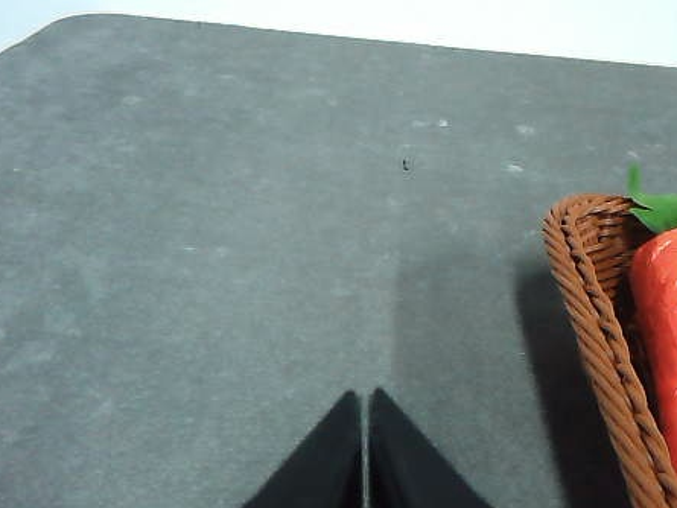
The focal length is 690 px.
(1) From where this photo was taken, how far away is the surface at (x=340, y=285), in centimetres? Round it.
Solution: roughly 36 centimetres
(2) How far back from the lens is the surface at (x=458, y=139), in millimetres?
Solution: roughly 525 millimetres
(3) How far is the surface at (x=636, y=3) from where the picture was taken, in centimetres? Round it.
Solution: roughly 67 centimetres
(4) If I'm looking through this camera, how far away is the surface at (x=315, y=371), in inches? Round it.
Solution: roughly 12 inches
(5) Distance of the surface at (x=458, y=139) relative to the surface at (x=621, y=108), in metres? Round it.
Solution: roughly 0.18 metres
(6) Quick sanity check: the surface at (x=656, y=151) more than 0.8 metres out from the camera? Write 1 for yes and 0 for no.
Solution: 0
